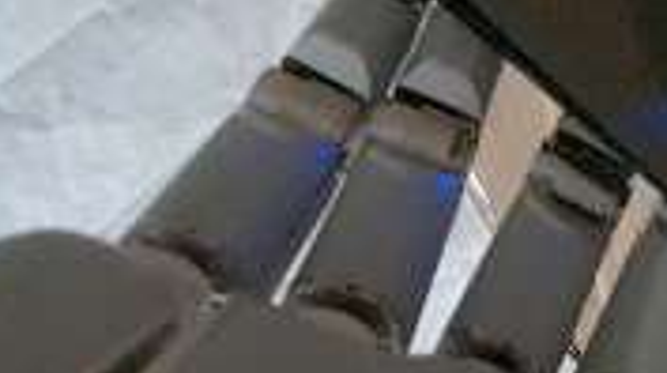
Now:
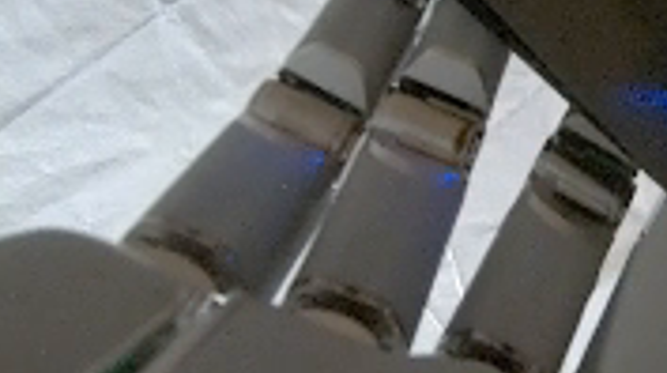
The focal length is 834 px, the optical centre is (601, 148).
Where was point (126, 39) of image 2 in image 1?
out of view
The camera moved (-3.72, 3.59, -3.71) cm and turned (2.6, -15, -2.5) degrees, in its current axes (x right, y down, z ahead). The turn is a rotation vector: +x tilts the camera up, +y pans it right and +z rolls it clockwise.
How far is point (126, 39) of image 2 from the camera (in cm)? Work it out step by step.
In image 1: out of view, so can't triangulate
Depth ≈ 52.5 cm
